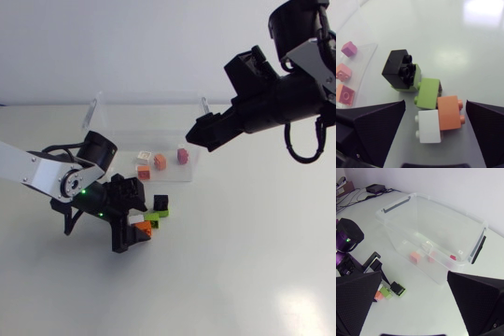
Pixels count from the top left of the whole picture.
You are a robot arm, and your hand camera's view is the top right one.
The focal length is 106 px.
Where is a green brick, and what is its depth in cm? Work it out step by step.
Position in the image: (428, 92)
Edge pixels: (424, 108), (431, 78)
Size in pixels = sqrt((431 - 424)**2 + (108 - 78)**2) = 31 px
Actual size ~ 3.1 cm
Distance from the camera = focal length * actual size / size in pixels = 106 * 3.1 / 31 = 10.6 cm
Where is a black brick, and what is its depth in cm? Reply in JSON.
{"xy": [400, 69], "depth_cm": 9.4}
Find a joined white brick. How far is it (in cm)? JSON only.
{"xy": [429, 127], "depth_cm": 8.8}
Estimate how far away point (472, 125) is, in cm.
8.8
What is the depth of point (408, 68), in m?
0.108
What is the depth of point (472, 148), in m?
0.097
